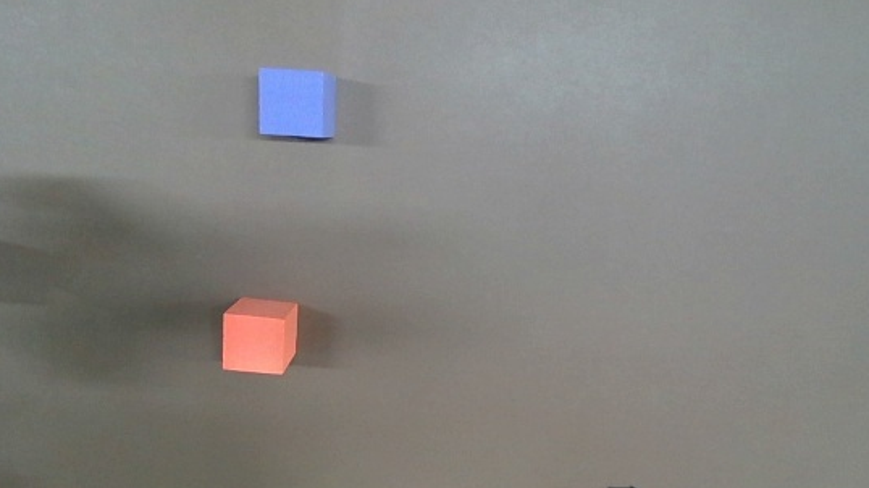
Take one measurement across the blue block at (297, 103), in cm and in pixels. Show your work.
True span ≈ 5.9 cm
Edges: (297, 70), (297, 136)
Span in pixels = 136 − 70 = 66 px
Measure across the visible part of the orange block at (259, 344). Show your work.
True span ≈ 7.8 cm
Edges: (258, 372), (261, 299)
Span in pixels = √((261 − 258)² + (372 − 299)²) = 73 px
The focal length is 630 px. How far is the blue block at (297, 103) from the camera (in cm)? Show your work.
Distance = focal length × true span ÷ span in pixels = 630 × 5.9 ÷ 66 = 56.3 cm
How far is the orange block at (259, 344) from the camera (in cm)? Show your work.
Distance = focal length × true span ÷ span in pixels = 630 × 7.8 ÷ 73 = 67.3 cm
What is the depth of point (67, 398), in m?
0.705
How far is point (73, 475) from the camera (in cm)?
72.9
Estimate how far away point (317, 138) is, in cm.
63.6
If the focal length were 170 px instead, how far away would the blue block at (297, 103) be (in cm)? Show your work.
Distance = focal length × true span ÷ span in pixels = 170 × 5.9 ÷ 66 = 15.2 cm
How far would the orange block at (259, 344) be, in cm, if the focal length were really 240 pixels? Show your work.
Distance = focal length × true span ÷ span in pixels = 240 × 7.8 ÷ 73 = 25.6 cm
